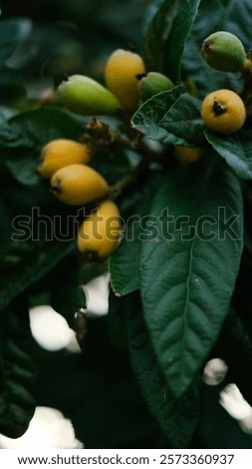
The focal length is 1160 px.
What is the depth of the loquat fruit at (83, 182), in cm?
89.2
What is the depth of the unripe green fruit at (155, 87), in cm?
86.0
